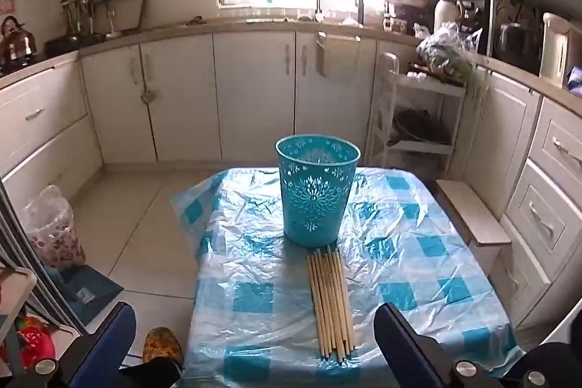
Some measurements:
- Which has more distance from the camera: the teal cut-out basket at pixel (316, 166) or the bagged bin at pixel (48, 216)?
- the bagged bin
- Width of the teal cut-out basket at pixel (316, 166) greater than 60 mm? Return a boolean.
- true
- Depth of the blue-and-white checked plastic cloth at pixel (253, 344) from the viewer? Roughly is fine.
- about 15 in
